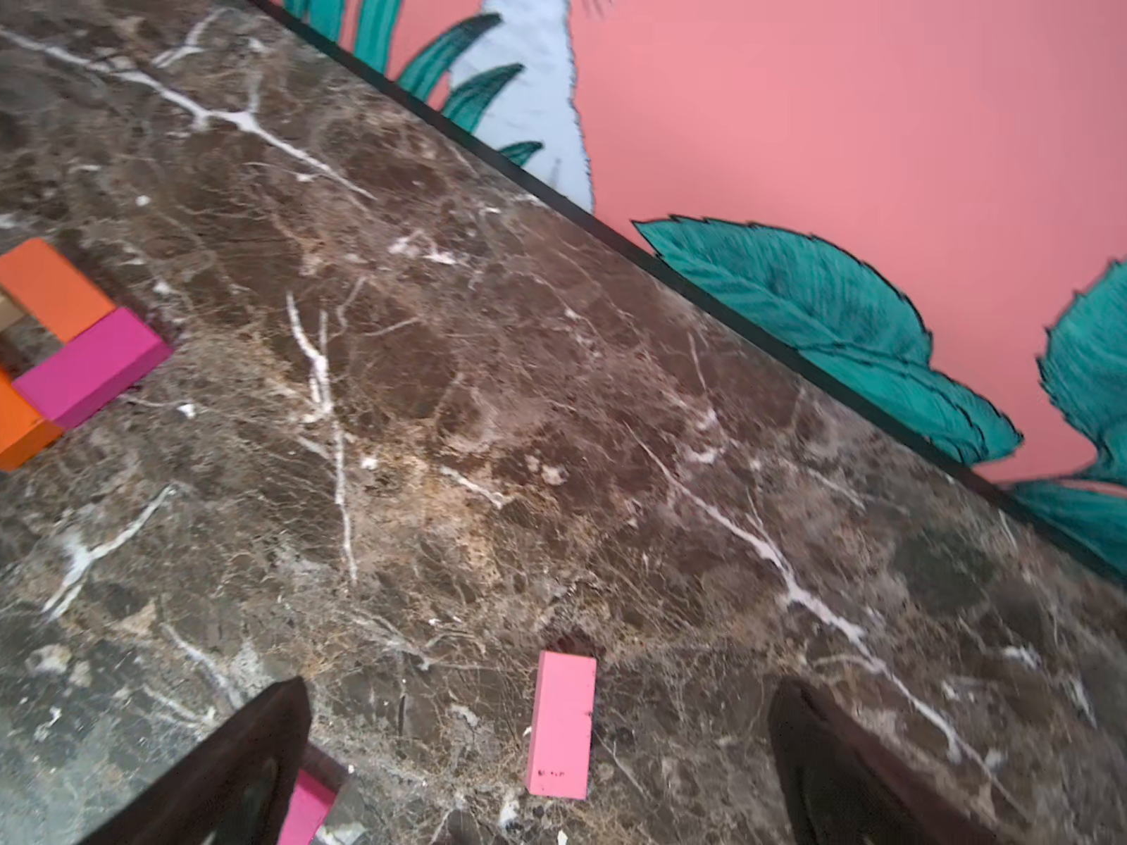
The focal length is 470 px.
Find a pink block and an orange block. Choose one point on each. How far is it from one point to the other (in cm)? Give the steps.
Pink block: pixel (115, 350), depth ≈ 25.0 cm
Orange block: pixel (41, 279), depth ≈ 25.2 cm
Difference in the image plane ≈ 5.5 cm
Depth difference = 25.2 - 25.0 = 0.2 cm
Distance = sqrt(difference in the image plane^2 + depth difference^2) = sqrt(5.5^2 + 0.2^2) = 5.5 cm
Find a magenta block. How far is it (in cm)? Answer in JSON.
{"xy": [313, 799], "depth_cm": 21.0}
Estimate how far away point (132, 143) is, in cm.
30.3
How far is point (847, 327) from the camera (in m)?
0.361
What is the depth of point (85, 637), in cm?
22.2
